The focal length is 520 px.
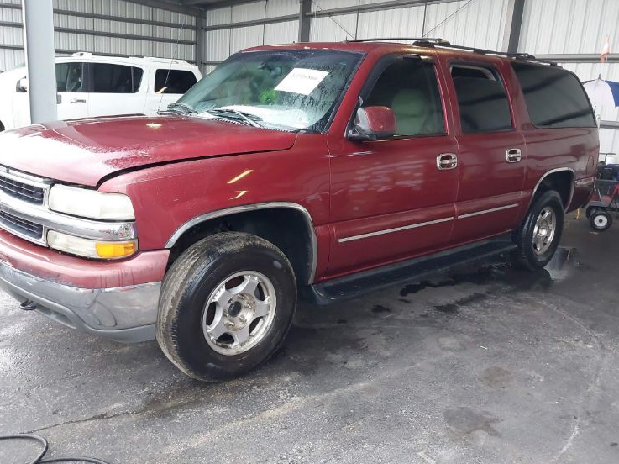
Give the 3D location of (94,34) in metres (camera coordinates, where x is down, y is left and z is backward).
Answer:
(-7.49, 8.18, -19.28)

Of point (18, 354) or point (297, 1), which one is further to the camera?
point (297, 1)

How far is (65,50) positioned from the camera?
1873 centimetres

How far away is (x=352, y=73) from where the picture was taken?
319cm

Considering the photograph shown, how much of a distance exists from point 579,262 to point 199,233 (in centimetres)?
450

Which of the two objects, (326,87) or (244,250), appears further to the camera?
(326,87)

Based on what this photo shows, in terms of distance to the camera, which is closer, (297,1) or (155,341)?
(155,341)

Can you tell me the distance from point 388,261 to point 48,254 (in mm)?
2106

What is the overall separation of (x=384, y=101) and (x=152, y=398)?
7.43 ft

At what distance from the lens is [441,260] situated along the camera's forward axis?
12.8 feet

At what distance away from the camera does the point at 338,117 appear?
304cm

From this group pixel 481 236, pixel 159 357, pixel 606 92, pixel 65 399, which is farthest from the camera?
pixel 606 92

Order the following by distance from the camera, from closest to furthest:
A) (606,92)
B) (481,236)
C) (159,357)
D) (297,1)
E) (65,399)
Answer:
(65,399), (159,357), (481,236), (606,92), (297,1)

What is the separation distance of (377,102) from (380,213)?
718 millimetres

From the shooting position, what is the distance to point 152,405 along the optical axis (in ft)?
8.66

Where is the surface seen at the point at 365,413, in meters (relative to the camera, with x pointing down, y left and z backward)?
(0.92, -0.28, -2.67)

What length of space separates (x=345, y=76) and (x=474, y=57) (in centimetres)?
146

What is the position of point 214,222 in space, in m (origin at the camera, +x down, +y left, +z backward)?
(-0.05, 0.50, -2.72)

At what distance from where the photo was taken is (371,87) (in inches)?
127

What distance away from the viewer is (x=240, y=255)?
2637mm

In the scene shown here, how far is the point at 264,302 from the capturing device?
2886 mm

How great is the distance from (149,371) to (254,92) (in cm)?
186

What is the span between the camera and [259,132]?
2863mm
